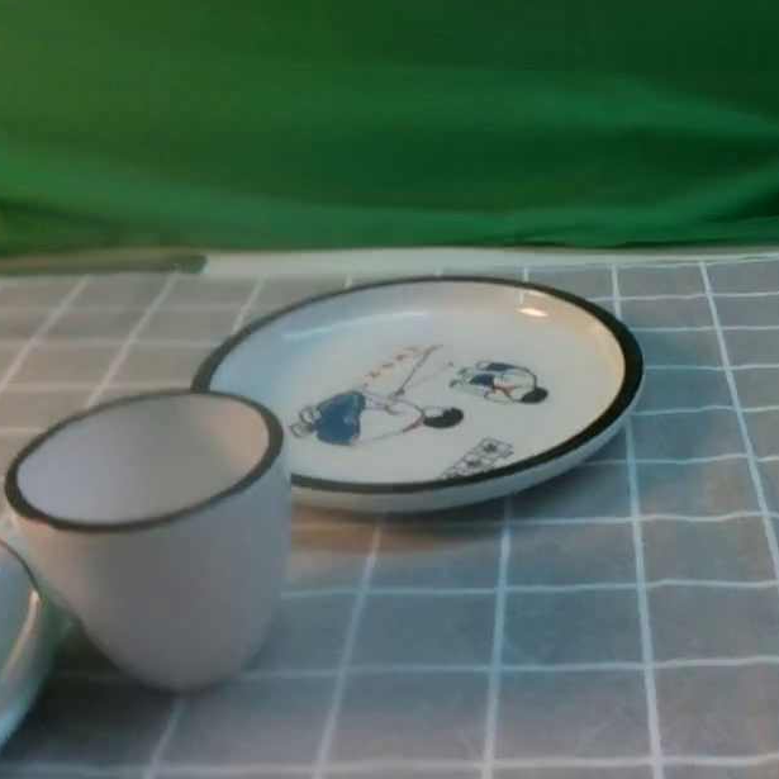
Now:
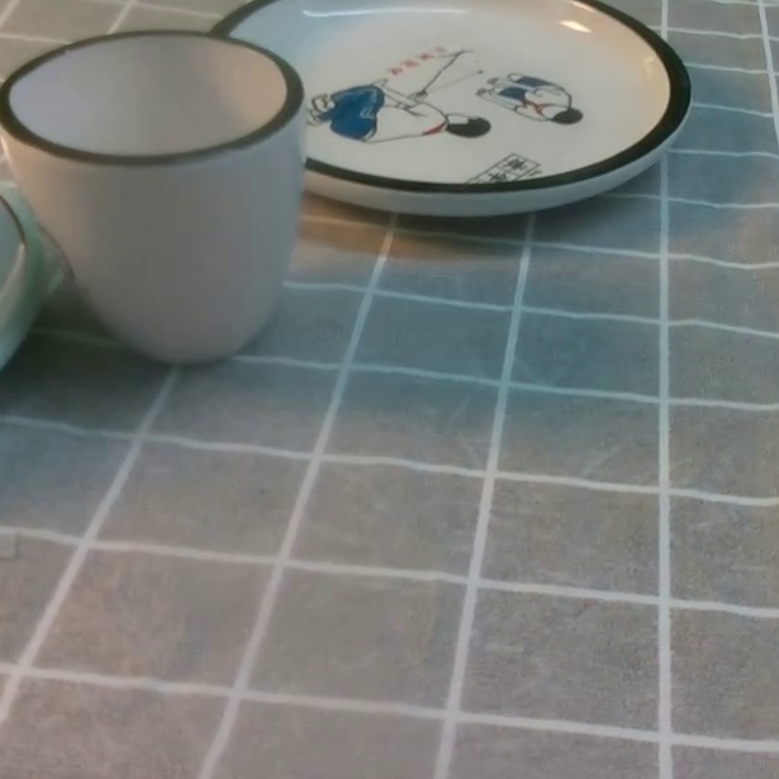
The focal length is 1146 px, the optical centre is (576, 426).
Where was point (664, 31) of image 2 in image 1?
[616, 301]
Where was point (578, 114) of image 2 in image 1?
[543, 392]
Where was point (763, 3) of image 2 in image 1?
[704, 263]
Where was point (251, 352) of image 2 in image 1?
[254, 668]
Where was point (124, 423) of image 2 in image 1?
[137, 757]
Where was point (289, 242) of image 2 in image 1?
[280, 565]
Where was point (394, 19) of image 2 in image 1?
[369, 325]
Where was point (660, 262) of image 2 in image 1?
[633, 525]
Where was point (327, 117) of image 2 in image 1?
[314, 427]
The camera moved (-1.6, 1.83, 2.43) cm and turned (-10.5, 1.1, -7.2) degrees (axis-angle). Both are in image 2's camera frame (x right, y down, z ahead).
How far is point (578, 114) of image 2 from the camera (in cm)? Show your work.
Match in image 1: (543, 392)
Lens distortion: small
With the camera's turn undone = (543, 392) rotated by (10.5, -1.1, 7.2) degrees = (538, 173)
Parallax in y = 173 - 114 = 59 px
Pixels from centre = 173 - 426 = -253 px
Depth = (focal length * move down - pixels from centre * move ahead) / parallax = (1146 * 1.83 - (-253) * 2.43) / 59 = (2097.18 - (-614.79)) / 59 = 2711.97 / 59 = 46.0 cm
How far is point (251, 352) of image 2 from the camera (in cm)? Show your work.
Match in image 1: (254, 668)
Lens distortion: small
With the camera's turn undone = (254, 668) rotated by (10.5, -1.1, 7.2) degrees = (222, 413)
Parallax in y = 413 - 352 = 61 px
Pixels from centre = 413 - 426 = -13 px
Depth = (focal length * move down - pixels from centre * move ahead) / parallax = (1146 * 1.83 - (-13) * 2.43) / 61 = (2097.18 - (-31.59)) / 61 = 2128.77 / 61 = 34.9 cm
